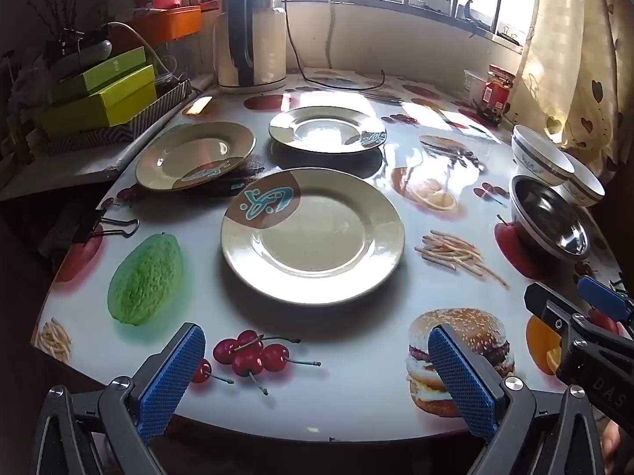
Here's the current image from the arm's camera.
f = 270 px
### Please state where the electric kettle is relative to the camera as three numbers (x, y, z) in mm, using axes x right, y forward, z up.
(-107, 329, 391)

